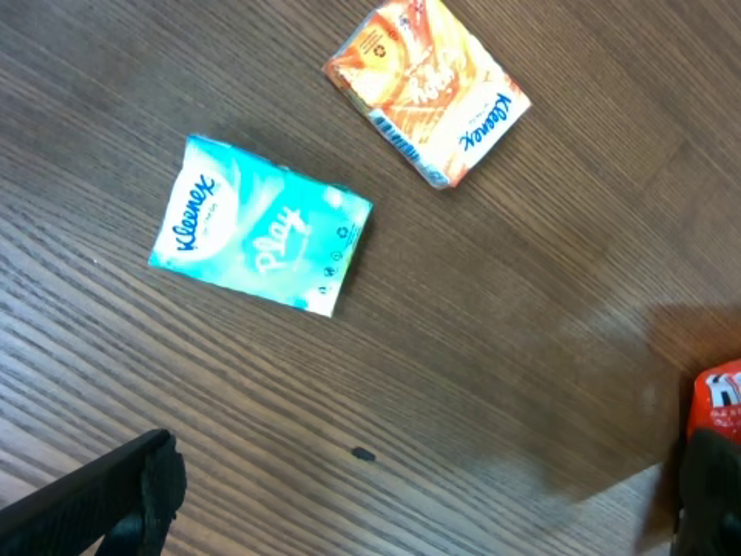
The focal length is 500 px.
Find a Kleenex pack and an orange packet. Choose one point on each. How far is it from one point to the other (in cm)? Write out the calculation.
Kleenex pack: at (260, 227), depth ~ 19.1 cm
Orange packet: at (425, 90), depth ~ 20.4 cm
Gap in the image plane ~ 8.5 cm
Depth gap = 20.4 - 19.1 = 1.3 cm
Distance = sqrt(gap in the image plane**2 + depth gap**2) = sqrt(8.5**2 + 1.3**2) = 8.6 cm
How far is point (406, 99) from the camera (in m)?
0.203
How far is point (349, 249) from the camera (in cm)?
20.6
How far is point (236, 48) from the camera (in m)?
0.205
